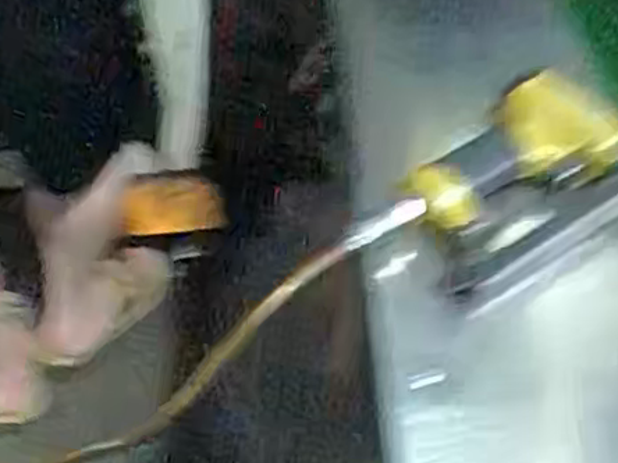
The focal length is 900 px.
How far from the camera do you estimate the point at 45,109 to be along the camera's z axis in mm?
1106

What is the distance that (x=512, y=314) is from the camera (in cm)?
58.0

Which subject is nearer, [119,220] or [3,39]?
[3,39]

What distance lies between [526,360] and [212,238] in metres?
0.910

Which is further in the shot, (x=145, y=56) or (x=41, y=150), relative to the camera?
(x=41, y=150)

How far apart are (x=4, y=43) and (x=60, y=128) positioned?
0.221 metres

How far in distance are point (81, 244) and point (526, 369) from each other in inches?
36.33

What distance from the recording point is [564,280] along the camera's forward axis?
0.604 metres

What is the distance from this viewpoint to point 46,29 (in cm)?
94.9

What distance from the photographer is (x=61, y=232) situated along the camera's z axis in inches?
48.56

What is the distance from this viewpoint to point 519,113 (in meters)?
0.651

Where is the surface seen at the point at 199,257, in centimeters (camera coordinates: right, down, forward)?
(-18.0, 4.3, 147.3)

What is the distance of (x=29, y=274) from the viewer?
127.3 centimetres

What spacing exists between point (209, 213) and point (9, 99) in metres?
0.435

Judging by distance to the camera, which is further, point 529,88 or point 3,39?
point 3,39

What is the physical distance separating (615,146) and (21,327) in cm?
95.1

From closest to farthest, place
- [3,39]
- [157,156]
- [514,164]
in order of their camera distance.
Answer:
[514,164]
[3,39]
[157,156]

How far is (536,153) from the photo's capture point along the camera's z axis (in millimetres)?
641

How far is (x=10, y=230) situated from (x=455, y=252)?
0.817 metres

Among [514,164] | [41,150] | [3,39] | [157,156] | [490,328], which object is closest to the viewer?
[490,328]

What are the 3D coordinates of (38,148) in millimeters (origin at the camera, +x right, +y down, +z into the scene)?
(-355, -110, 1169)

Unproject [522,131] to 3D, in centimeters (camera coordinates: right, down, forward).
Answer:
(15.3, -7.2, 64.6)

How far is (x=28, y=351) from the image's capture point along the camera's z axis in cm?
133.0
